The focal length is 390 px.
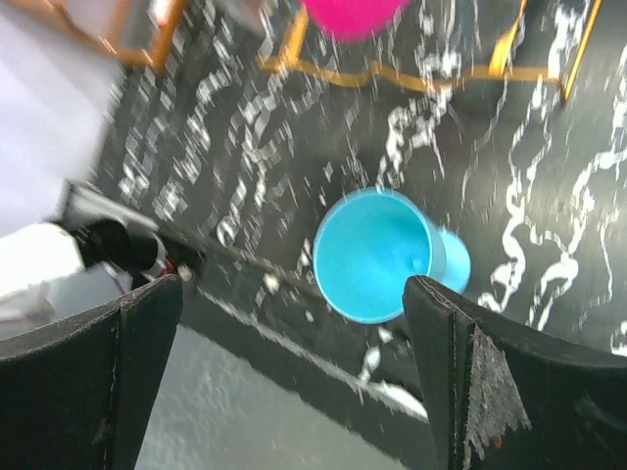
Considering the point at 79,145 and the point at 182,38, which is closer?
the point at 182,38

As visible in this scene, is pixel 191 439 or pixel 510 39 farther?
pixel 191 439

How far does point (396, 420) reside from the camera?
1.279ft

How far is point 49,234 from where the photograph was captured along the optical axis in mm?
448

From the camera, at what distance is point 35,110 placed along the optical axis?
666 mm

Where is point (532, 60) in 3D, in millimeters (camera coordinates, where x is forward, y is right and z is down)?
(359, 205, -168)

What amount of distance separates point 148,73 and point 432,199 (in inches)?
21.29

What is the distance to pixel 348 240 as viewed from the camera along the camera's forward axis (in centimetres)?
28.6

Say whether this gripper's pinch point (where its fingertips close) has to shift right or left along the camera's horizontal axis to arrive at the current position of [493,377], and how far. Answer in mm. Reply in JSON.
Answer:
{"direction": "right", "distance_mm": 46}

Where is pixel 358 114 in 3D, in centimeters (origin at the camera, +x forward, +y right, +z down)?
(44.6, 5.1, -14.4)

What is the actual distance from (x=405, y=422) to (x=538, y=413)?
0.36 meters

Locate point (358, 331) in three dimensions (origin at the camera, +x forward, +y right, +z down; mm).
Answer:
(423, 48, 102)

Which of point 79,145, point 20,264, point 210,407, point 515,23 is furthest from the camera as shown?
point 79,145

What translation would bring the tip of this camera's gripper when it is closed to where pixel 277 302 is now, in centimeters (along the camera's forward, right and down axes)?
(33.1, -3.7, 6.2)

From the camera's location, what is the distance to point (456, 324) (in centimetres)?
10.0

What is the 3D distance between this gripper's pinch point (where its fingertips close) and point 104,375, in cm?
7.4

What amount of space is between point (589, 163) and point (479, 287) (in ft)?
0.47

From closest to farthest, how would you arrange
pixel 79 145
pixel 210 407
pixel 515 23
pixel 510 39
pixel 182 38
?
pixel 510 39
pixel 515 23
pixel 210 407
pixel 182 38
pixel 79 145

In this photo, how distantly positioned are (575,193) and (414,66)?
0.680 ft

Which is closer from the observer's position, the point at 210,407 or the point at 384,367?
the point at 384,367

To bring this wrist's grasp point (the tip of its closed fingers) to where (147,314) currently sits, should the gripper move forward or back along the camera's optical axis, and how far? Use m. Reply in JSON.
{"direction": "back", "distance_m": 0.035}

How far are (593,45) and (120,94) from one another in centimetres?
70.1

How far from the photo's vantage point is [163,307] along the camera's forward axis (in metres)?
0.13

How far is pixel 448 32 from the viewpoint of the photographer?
40.1 centimetres

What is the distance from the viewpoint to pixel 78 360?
0.261ft

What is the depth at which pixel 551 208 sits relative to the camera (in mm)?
340

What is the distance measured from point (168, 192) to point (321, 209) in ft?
0.91
